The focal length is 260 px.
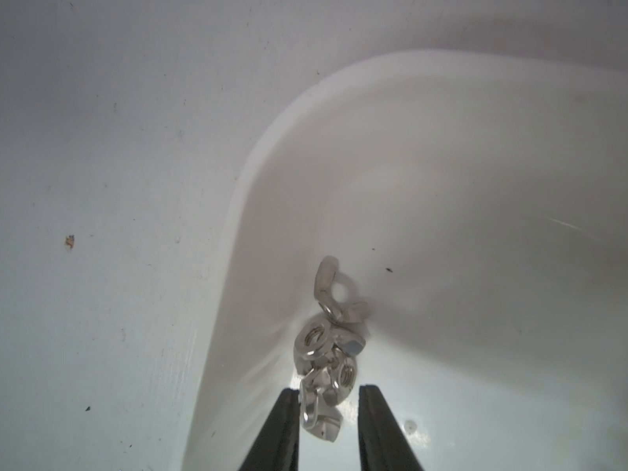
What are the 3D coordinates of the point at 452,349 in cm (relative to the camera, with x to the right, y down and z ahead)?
(6.4, 5.0, 12.6)

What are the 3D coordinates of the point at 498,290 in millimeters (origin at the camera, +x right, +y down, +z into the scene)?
(81, 23, 121)

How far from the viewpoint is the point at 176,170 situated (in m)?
0.160

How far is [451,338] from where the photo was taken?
0.126 m

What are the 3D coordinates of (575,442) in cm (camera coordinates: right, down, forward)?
(11.0, 8.2, 11.6)

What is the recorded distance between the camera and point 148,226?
6.50 inches

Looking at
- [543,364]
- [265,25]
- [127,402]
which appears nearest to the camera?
[543,364]

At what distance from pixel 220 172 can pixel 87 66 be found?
12.6cm

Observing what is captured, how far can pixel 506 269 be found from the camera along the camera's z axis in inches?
4.73

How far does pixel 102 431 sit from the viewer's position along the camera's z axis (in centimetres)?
17.7

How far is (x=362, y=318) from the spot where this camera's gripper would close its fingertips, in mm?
48

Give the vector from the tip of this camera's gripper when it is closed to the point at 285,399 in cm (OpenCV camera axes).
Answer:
(-0.9, -0.6, -1.4)

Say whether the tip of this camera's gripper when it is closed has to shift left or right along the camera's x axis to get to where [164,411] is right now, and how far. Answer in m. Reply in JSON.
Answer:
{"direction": "left", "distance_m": 0.098}

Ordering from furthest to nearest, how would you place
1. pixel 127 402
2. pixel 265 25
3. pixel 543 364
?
1. pixel 127 402
2. pixel 265 25
3. pixel 543 364

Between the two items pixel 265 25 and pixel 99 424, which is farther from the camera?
pixel 99 424

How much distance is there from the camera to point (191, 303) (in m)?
0.159

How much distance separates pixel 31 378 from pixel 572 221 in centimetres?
35.3

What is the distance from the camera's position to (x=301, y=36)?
0.142m

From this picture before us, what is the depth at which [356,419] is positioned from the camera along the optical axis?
0.136m

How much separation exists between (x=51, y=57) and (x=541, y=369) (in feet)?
1.115

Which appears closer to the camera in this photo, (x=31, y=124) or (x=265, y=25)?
(x=265, y=25)

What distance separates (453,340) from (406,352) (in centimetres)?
2.2

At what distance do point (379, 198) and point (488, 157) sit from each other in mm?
48

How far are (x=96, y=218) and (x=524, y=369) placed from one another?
0.843 feet

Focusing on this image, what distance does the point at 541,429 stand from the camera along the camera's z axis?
118mm

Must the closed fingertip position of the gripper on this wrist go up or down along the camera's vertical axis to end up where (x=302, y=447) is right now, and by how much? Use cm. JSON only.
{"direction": "down", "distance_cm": 5.6}

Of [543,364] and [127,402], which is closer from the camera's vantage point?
[543,364]
